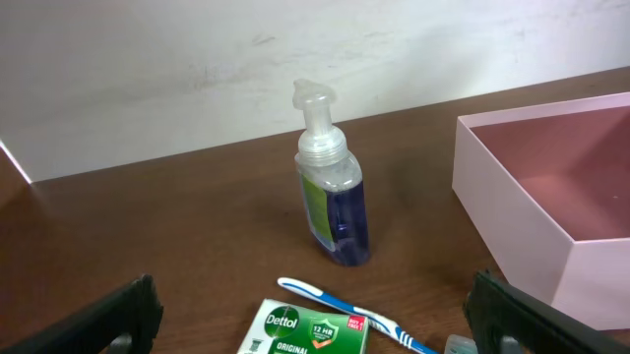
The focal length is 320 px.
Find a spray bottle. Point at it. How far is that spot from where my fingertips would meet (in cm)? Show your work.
Where the fingertips would meet: at (312, 290), depth ~ 9.5 cm
Spray bottle: at (329, 168), depth ~ 26.0 cm
Ahead = object depth - fingertip depth = 26.0 - 9.5 = 16.5 cm
Right of the fingertips ~ 1.2 cm
Down from the fingertips ~ -4.1 cm
Total distance = sqrt(ahead**2 + right**2 + down**2) = sqrt(16.5**2 + 1.2**2 + (-4.1)**2) = 17.0 cm
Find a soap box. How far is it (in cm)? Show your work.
Pixel: (291, 329)
Edges: (251, 326), (368, 326)
Span in pixels = 368 - 251 = 117 px
Actual span ~ 8.8 cm
Depth = focal length * actual span / span in pixels = 320 * 8.8 / 117 = 24.1 cm
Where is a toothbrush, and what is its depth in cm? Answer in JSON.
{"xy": [293, 285], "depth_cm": 29.6}
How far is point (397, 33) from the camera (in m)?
0.550
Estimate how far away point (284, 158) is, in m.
0.538
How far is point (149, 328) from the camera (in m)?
0.090
